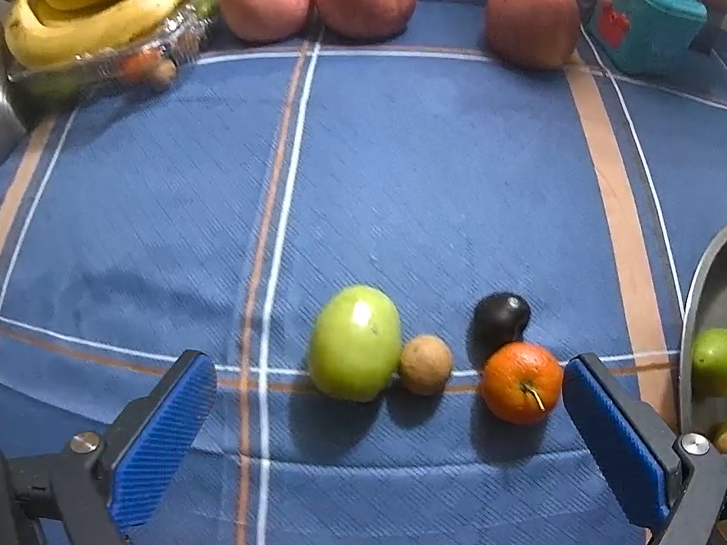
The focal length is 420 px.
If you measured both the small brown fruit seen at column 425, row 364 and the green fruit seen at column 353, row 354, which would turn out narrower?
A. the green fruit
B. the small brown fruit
B
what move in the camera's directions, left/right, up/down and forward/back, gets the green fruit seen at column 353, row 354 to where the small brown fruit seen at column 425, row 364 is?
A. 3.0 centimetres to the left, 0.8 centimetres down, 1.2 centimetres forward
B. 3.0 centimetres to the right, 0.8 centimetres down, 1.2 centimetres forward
B
